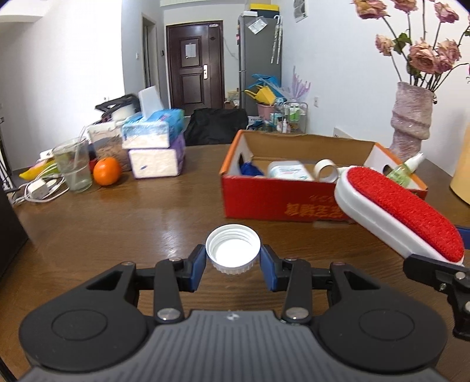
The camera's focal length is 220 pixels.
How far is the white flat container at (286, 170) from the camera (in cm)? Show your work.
Physical span ≈ 7.0 cm
Edges: (267, 169), (308, 171)
Span in pixels = √((308 − 267)² + (171 − 169)²) = 41 px
Distance from the camera = focal length × physical span ÷ span in pixels = 220 × 7.0 ÷ 41 = 37.6 cm
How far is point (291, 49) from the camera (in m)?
2.097
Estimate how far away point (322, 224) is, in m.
0.301
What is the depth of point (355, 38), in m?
0.938
